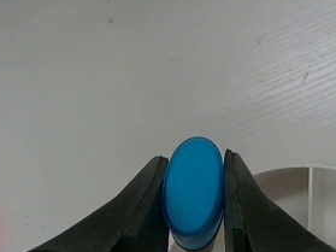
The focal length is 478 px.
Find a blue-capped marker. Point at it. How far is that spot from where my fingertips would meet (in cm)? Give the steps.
Where the fingertips would meet: at (197, 164), depth ≈ 14.9 cm
Blue-capped marker: at (194, 191), depth ≈ 11.3 cm
Forward = object depth - fingertip depth = 11.3 - 14.9 = -3.6 cm
Right of the fingertips ≈ 0.1 cm
Down from the fingertips ≈ 0.2 cm
Straight-line distance = √(forward² + right² + down²) = √((-3.6)² + 0.1² + 0.2²) = 3.6 cm
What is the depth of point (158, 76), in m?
0.347
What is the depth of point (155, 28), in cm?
35.3
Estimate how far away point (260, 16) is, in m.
0.330
